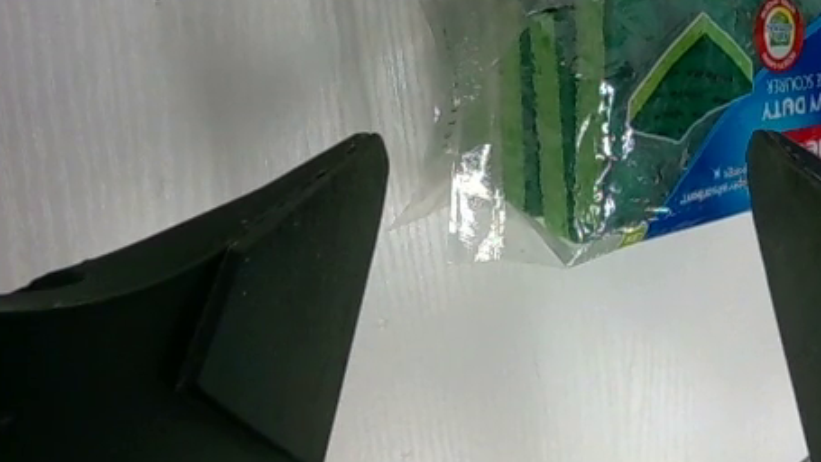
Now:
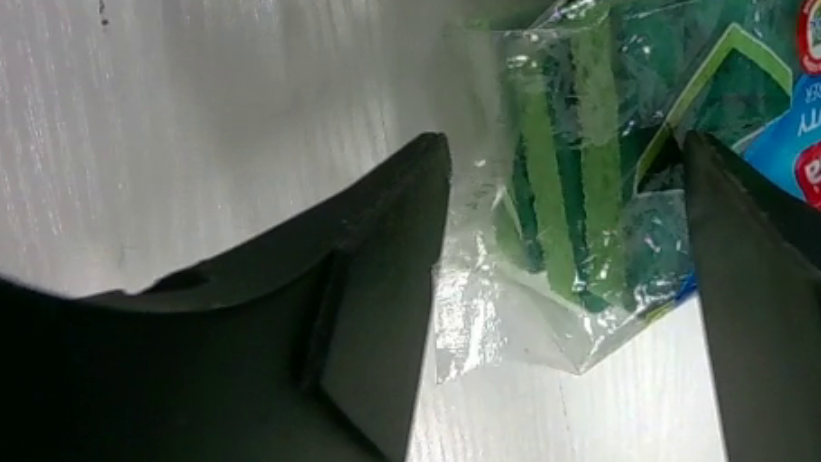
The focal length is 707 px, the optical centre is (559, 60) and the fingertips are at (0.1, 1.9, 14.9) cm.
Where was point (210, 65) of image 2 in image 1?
[236, 36]
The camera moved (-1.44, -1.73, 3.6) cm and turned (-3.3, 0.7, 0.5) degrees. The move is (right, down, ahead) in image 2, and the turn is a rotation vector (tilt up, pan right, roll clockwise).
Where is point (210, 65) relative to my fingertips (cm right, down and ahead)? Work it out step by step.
Match in image 1: (236, 36)
Lens distortion: small
Corrected for the turn = (236, 36) rotated by (3.3, -0.7, -0.5) degrees = (224, -2)
Disparity in y = -2 - 65 = -67 px
Pixels from centre = -2 - 60 = -62 px
Depth = (focal length × move down - pixels from centre × move ahead) / disparity = (707 × (-1.73) - (-62) × 3.6) / (-67) = (-1223.11 - (-223.2)) / (-67) = -999.91 / (-67) = 14.9 cm
Right of the camera = (x - centre x) × depth / focal length = (210 - 559) × 14.9 / 707 = -7.4 cm
Down from the camera = (y - centre y) × depth / focal length = (65 - 60) × 14.9 / 707 = 0.1 cm
Offset = (right, down, depth) - fingertips = (-7.4, 0.1, 14.9) - (0.1, 1.9, 14.9) = (-7.5, -1.8, 0.0) cm
Between the fingers? no
